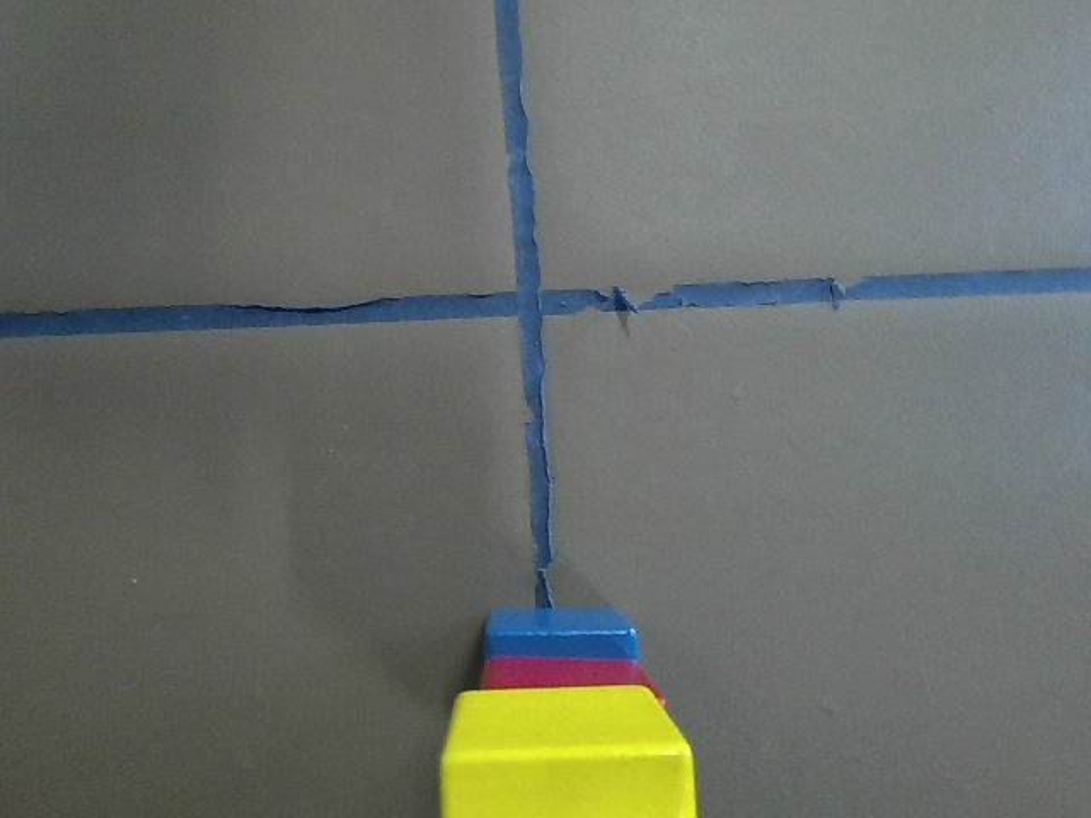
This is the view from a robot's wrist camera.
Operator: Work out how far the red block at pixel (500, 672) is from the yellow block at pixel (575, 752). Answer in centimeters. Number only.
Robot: 6.4
